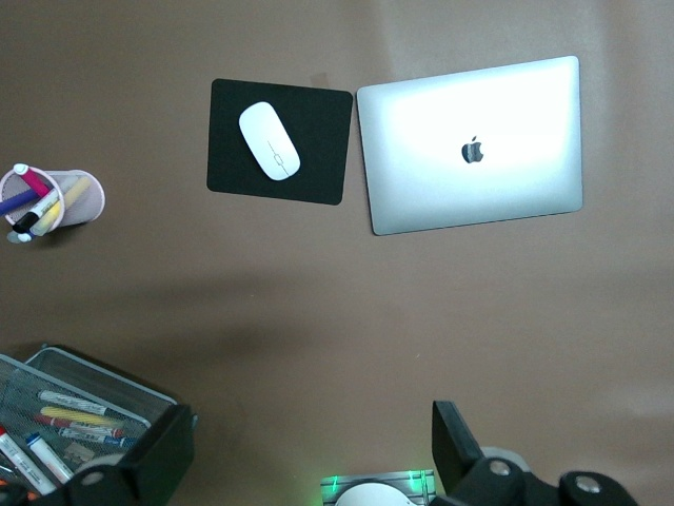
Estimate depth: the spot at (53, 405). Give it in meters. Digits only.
0.637
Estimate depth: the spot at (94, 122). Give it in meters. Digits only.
0.607
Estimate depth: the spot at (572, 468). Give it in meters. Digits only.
0.663
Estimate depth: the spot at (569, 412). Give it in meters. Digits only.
0.646
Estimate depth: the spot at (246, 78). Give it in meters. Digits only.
0.582
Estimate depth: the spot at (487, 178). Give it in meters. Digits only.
0.583
